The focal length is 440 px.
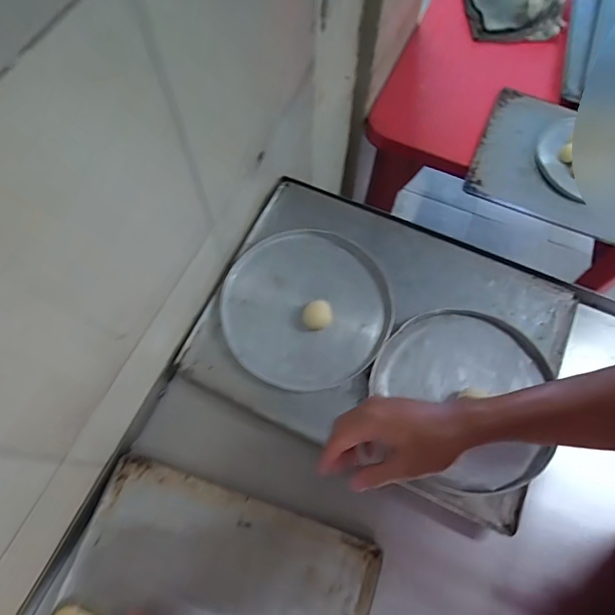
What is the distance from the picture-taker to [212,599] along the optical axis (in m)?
0.486

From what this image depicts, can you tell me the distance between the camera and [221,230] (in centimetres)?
55.2

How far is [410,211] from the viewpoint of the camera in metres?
1.761

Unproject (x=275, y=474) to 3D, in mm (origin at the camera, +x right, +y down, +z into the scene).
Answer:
(-39, 208, 545)

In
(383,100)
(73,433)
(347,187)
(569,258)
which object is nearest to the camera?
(73,433)

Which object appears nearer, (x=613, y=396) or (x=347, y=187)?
(x=613, y=396)

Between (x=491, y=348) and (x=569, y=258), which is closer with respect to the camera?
(x=491, y=348)

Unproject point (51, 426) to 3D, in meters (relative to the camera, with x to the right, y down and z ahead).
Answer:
(-0.229, 0.106, 0.391)

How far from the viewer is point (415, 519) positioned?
0.527m

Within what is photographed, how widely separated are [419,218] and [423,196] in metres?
0.094

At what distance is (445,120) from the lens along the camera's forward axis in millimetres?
1326

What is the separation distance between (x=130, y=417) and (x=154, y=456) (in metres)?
0.059

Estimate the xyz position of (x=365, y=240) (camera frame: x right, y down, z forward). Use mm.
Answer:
(83, -96, 627)

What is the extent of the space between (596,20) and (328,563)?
134.0 centimetres

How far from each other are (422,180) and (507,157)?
0.694m

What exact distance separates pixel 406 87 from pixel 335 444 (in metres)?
1.093

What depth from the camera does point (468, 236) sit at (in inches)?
68.32

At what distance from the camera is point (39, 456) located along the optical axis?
39.4 centimetres

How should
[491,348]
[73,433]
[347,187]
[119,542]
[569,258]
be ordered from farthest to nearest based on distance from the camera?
[569,258]
[347,187]
[491,348]
[119,542]
[73,433]

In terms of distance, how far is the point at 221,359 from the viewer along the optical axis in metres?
0.569

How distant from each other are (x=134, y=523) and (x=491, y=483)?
1.371 ft

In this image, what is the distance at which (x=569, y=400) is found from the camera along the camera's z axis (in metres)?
0.387
